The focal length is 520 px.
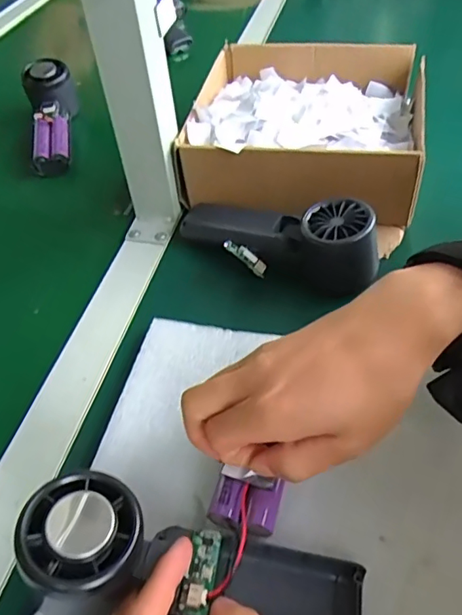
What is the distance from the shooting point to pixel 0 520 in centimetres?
30.6

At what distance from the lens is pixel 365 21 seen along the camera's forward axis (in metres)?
0.916

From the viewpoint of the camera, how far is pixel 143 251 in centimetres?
45.1

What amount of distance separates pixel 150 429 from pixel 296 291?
15.9cm

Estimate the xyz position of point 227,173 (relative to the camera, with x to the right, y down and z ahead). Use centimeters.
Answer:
(-0.3, -11.2, 43.4)

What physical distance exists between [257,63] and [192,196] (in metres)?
0.196

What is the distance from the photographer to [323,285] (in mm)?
404

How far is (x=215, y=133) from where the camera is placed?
447mm

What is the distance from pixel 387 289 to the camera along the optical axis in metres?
0.267

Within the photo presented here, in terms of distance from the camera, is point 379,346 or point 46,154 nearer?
point 379,346

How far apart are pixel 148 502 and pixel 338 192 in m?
0.284

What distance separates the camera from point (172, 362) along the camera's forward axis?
358 mm

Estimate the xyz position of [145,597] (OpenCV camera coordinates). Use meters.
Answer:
(-0.035, 0.120, 0.214)

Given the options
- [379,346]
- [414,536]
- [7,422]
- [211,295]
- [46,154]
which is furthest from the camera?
[7,422]

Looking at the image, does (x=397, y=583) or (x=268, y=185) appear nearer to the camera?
(x=397, y=583)

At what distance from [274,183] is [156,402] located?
8.30 inches

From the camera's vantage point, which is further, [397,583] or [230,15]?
[230,15]

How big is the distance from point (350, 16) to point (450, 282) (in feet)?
2.732

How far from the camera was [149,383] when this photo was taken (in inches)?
13.67

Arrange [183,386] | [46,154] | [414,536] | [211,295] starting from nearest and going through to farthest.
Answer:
[414,536] → [183,386] → [211,295] → [46,154]

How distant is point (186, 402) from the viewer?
280mm

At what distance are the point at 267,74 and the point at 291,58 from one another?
0.095 feet

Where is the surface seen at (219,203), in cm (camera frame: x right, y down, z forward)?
(-1.0, -9.2, 45.7)
